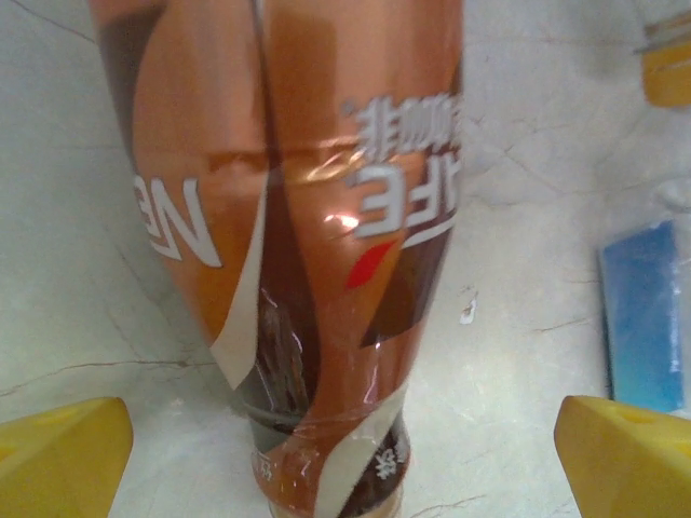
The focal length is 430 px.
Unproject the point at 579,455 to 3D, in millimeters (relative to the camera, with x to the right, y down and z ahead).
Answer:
(49, 40, 85)

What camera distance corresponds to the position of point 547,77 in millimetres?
138

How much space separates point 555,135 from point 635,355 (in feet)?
0.32

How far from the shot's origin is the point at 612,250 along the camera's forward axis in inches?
6.24

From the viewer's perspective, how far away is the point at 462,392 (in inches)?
5.61

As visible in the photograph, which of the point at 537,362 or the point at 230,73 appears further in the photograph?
the point at 537,362

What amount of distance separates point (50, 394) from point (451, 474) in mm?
124

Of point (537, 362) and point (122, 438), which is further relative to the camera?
point (537, 362)

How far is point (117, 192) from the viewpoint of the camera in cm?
9.4

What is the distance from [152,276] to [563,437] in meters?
0.10

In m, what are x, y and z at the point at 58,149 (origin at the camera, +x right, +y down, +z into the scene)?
(-0.059, -0.023, 0.089)

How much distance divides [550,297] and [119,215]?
0.14 metres

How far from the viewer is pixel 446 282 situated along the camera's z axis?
5.25 inches

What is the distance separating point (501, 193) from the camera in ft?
0.45

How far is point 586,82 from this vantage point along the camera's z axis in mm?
145

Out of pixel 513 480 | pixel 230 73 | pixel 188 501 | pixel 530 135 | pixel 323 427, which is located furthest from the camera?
pixel 513 480

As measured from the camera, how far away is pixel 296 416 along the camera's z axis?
7.4cm

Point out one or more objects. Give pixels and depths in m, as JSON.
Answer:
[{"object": "brown-orange wrapped bottle", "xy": [312, 216], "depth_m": 0.058}]
